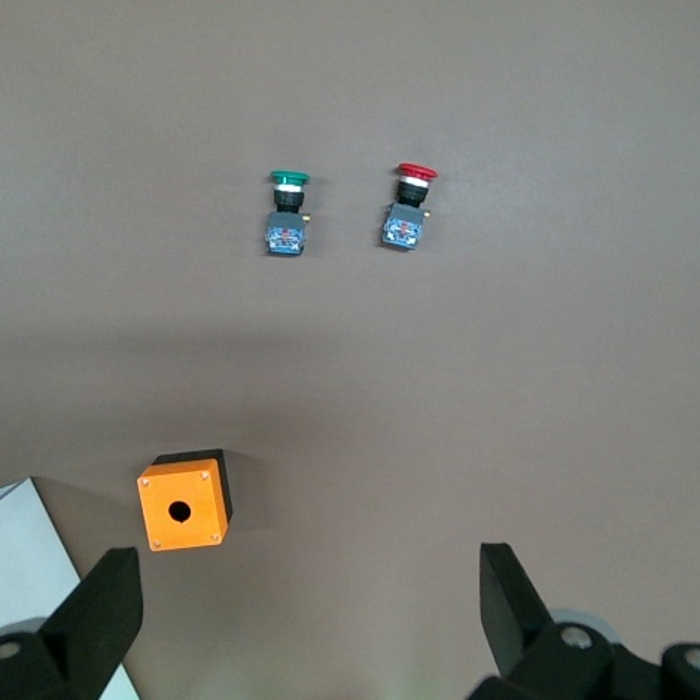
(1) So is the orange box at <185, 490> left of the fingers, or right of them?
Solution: Left.
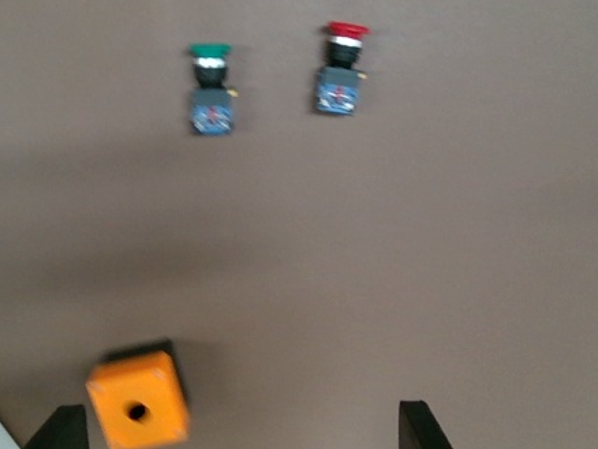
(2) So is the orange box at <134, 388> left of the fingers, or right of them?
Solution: Left.
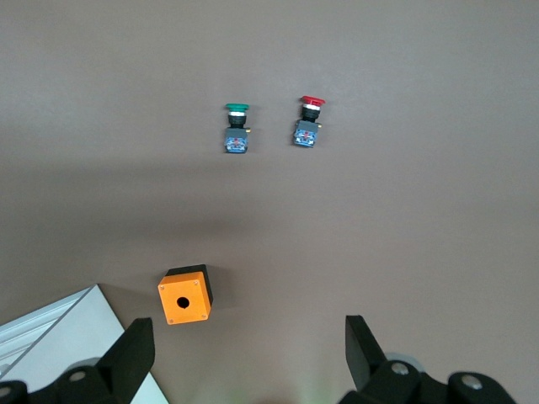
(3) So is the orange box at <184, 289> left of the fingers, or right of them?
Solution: Left.
